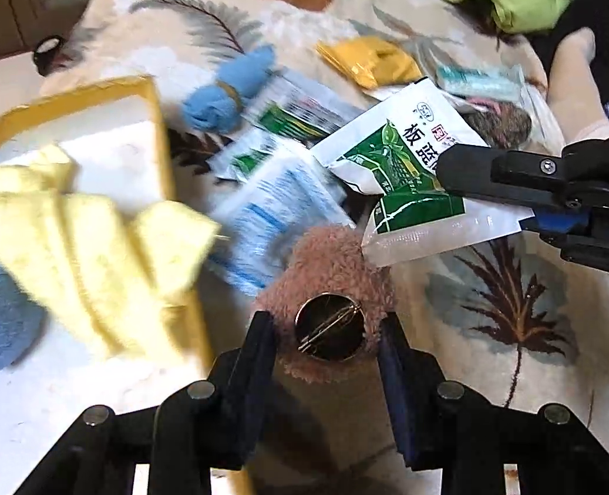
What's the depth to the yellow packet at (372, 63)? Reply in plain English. The depth at the yellow packet at (372, 63) is 24.9 cm.
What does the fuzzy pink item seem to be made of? fluffy fabric
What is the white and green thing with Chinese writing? a small printed packet
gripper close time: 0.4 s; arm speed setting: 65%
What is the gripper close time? 0.4 s
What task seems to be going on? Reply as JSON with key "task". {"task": "picking up and sorting small items"}
